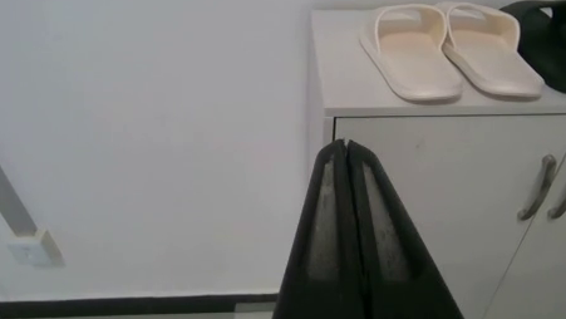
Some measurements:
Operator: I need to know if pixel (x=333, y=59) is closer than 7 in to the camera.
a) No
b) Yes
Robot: a
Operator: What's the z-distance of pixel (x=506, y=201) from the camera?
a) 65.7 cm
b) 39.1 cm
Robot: b
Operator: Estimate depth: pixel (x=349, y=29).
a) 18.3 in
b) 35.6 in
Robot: a
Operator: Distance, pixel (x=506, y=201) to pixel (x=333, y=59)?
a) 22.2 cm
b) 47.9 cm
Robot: a
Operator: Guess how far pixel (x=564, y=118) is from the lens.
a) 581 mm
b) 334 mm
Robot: b
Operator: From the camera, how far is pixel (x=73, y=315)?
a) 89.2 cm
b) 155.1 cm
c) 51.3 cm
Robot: a
